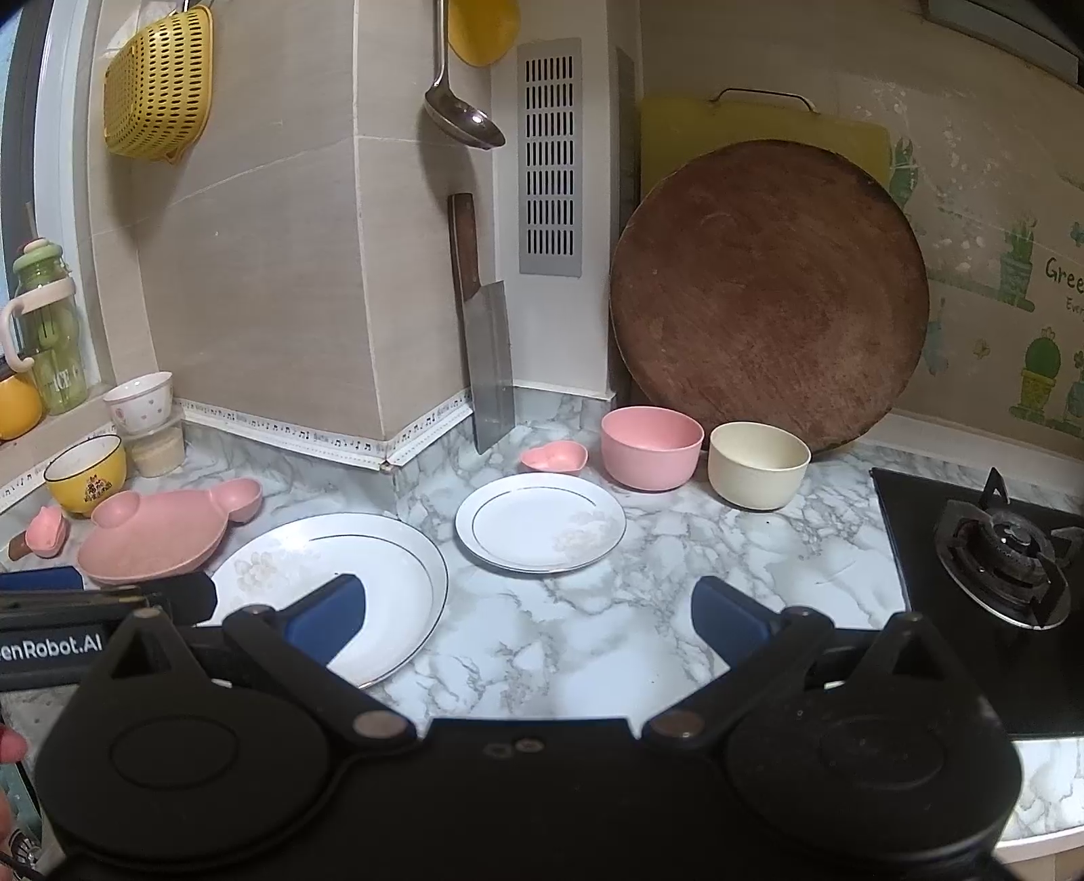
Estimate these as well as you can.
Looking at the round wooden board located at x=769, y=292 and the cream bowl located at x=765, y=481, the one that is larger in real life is the round wooden board.
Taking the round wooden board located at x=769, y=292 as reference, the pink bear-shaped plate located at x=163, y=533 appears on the left side in the photo.
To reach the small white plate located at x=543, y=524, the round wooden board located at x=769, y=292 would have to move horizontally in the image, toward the left.
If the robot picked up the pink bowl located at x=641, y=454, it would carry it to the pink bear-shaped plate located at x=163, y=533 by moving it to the left in the frame.
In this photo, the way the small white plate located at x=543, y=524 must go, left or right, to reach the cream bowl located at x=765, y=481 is right.
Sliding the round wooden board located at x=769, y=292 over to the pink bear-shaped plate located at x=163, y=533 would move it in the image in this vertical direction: down.
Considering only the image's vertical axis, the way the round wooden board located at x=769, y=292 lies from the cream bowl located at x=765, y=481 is up.
